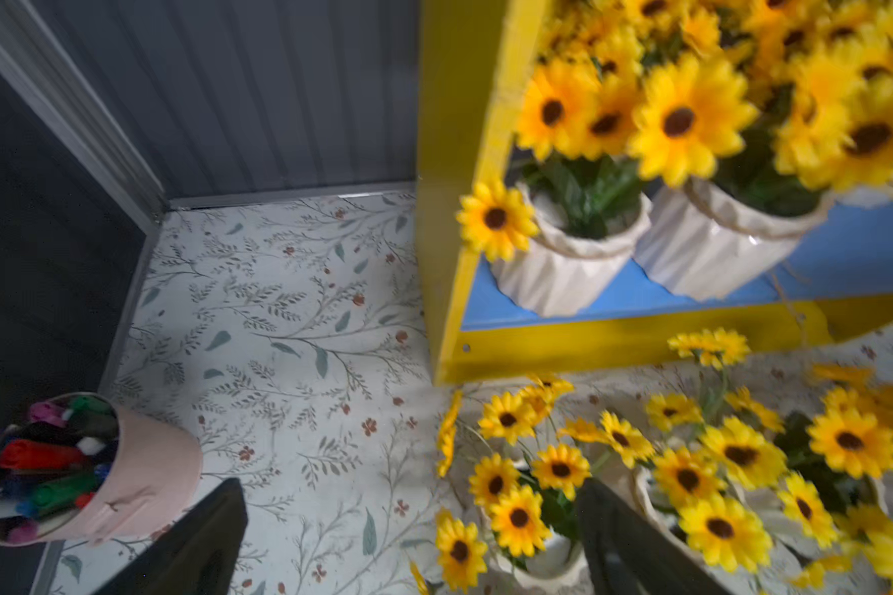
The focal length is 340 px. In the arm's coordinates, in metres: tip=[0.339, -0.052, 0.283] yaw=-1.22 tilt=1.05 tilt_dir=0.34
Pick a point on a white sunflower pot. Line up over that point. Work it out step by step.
White sunflower pot: at (713, 242)
Going straight down, the gripper lands at: (403, 525)
Offset right in the image: about 0.213 m
Offset up in the image: about 0.152 m
Image right, in the arm's axes = (cos(yaw), sin(yaw)) = (cos(-1.22), sin(-1.22)) = (0.344, -0.939)
Image up, in the arm's axes = (-sin(yaw), cos(yaw)) = (0.939, 0.344)
Move = offset right * image right + offset up * image up = 0.213 * (0.344, -0.939) + 0.152 * (0.939, 0.344) = (0.216, -0.148) m
New position = tip + move = (0.339, -0.052) + (0.216, -0.148) = (0.555, -0.200) m
Distance to move = sqrt(0.216^2 + (-0.148)^2) = 0.262 m
Already lined up (within 0.02 m)? 0.262 >= 0.02, so no
